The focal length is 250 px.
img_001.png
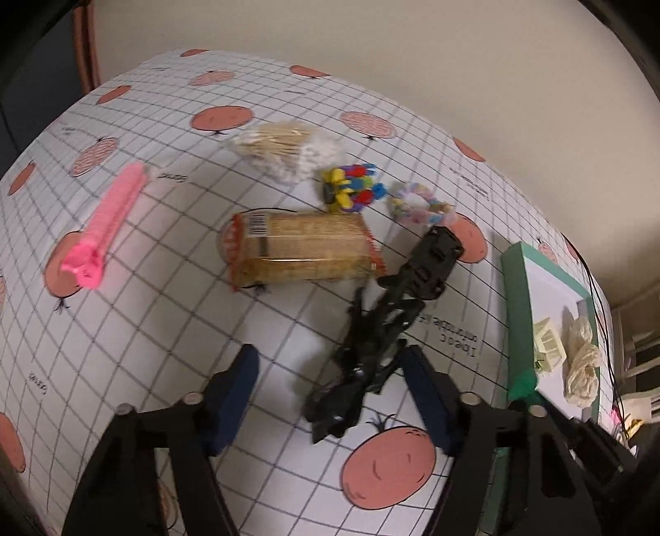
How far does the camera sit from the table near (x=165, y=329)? 13.4 cm
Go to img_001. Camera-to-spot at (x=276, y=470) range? 11.8 cm
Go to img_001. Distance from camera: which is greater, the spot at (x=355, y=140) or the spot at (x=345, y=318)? The spot at (x=355, y=140)
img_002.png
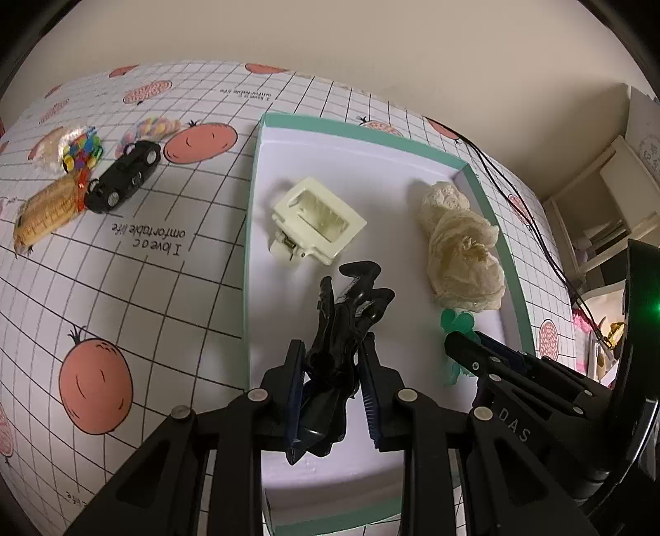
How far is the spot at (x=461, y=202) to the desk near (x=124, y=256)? 26.9 cm
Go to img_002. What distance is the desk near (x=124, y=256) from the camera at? 13.3 cm
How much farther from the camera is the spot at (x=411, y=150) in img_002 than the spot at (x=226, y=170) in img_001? 3.7 cm
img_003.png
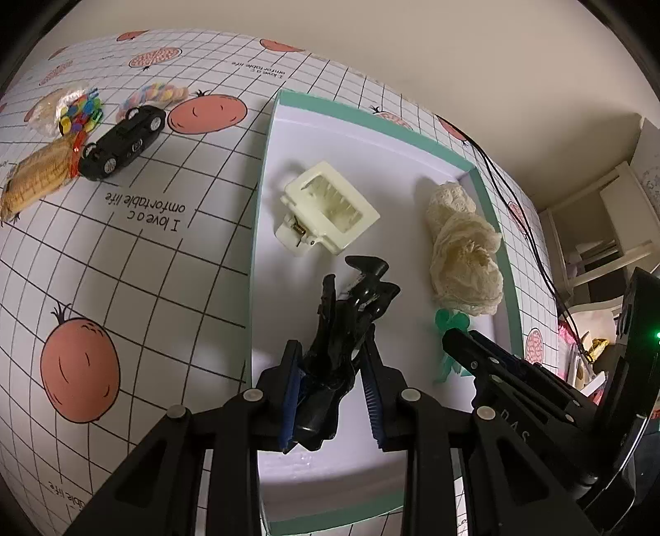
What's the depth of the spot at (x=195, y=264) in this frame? 13.2 cm
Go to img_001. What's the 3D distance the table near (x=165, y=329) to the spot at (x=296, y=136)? 17.7 cm
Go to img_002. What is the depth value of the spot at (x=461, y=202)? 19.2 cm
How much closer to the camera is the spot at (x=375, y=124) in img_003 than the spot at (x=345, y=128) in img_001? 5.8 cm
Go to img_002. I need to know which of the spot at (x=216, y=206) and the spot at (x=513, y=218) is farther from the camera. The spot at (x=513, y=218)
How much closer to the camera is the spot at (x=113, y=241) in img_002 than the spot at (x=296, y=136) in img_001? 5.1 cm
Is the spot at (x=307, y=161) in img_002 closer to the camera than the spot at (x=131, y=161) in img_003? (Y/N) N
